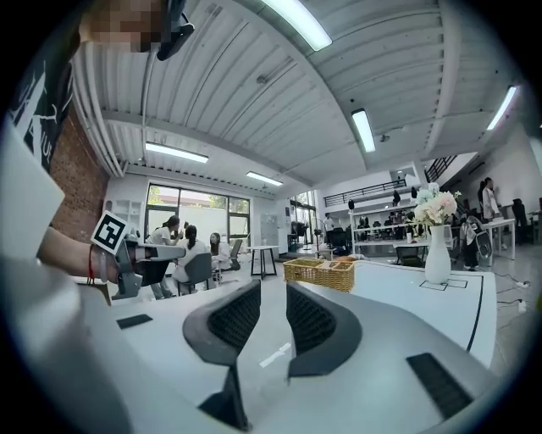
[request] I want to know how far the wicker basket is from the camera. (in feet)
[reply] Approximately 1.5 ft.
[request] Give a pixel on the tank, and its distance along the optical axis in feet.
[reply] I can't see the tank here.
